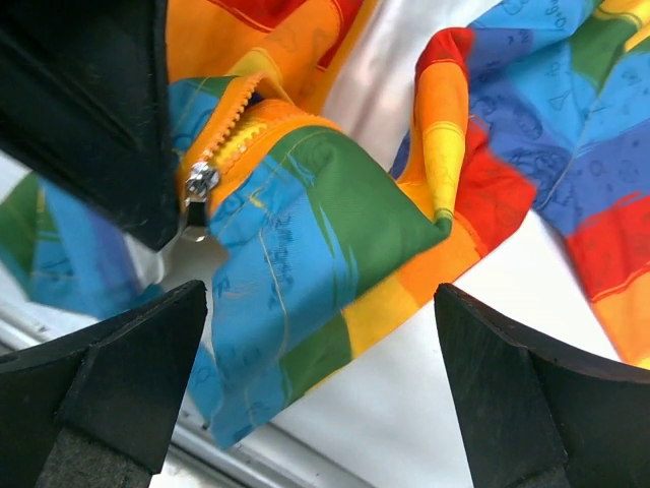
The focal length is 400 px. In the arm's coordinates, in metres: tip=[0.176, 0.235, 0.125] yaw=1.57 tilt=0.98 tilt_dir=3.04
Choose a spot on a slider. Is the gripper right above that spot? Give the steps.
Slider: pixel (200, 181)
Going straight down, the gripper lands at: (318, 292)
Gap right in the image ≈ -0.043 m
Gap up in the image ≈ 0.039 m
Image right, in the arm's axes = (cos(yaw), sin(yaw)) = (cos(1.57), sin(1.57)) = (0.001, 1.000)
Image up, in the arm's axes = (-sin(yaw), cos(yaw)) = (-1.000, 0.001)
Move = gap right · image right + gap up · image up = -0.043 · (0.001, 1.000) + 0.039 · (-1.000, 0.001) = (-0.039, -0.043) m
New position = tip + move = (0.176, 0.235) + (-0.039, -0.043) = (0.137, 0.192) m
Distance to move = √((-0.039)² + (-0.043)²) = 0.058 m
Lined up (within 0.02 m)? 0.058 ≥ 0.02, so no
